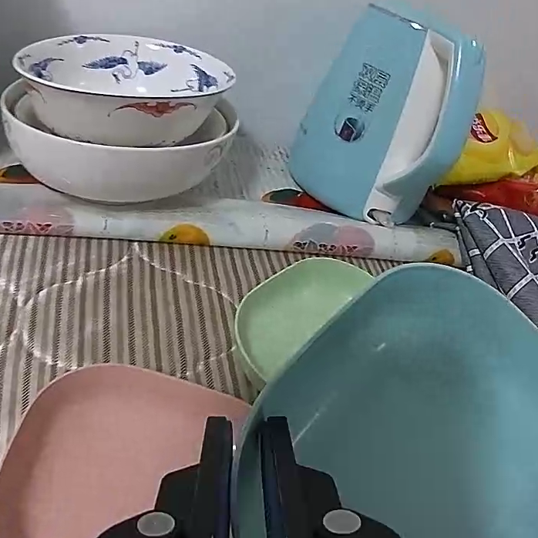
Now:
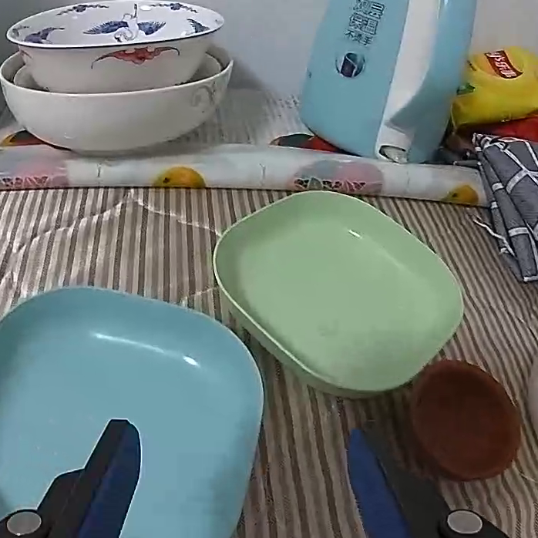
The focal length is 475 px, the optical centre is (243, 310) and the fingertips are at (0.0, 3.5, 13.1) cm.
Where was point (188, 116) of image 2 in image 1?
[198, 174]
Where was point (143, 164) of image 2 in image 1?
[148, 218]
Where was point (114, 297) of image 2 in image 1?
[150, 375]
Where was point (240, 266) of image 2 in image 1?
[251, 332]
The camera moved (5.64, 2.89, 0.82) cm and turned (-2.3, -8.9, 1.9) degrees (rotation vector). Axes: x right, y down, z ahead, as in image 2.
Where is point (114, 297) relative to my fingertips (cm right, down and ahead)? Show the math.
Same point in image 1: (150, 375)
Lens distortion: small
Without the rotation = (150, 375) rotated by (2.3, 8.9, -1.9) degrees = (227, 356)
Disparity in x = 227 − 114 = 113 px
Pixels from centre = 227 − 243 = -16 px
Depth = (focal length × move right − pixels from centre × move ahead) / disparity = (475 × 5.64 − (-16) × 0.82) / 113 = (2679 − (-13.12)) / 113 = 2692.12 / 113 = 23.8 cm
Right of the camera = (x − centre x) × depth / focal length = (114 − 243) × 23.8 / 475 = -6.5 cm
Down from the camera = (y − centre y) × depth / focal length = (297 − 310) × 23.8 / 475 = -0.7 cm
Offset = (right, down, depth) − fingertips = (-6.5, -0.7, 23.8) − (0.0, 3.5, 13.1) = (-6.5, -4.2, 10.7) cm
Between the fingers? no
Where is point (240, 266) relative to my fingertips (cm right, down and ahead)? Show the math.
Same point in image 1: (251, 332)
Lens distortion: small
Without the rotation = (251, 332) rotated by (2.3, 8.9, -1.9) degrees = (326, 312)
Disparity in x = 326 − 240 = 86 px
Pixels from centre = 326 − 243 = 83 px
Depth = (focal length × move right − pixels from centre × move ahead) / disparity = (475 × 5.64 − 83 × 0.82) / 86 = (2679 − 68.06) / 86 = 2610.94 / 86 = 30.4 cm
Right of the camera = (x − centre x) × depth / focal length = (240 − 243) × 30.4 / 475 = -0.2 cm
Down from the camera = (y − centre y) × depth / focal length = (266 − 310) × 30.4 / 475 = -2.8 cm
Offset = (right, down, depth) − fingertips = (-0.2, -2.8, 30.4) − (0.0, 3.5, 13.1) = (-0.2, -6.3, 17.3) cm
Between the fingers? no
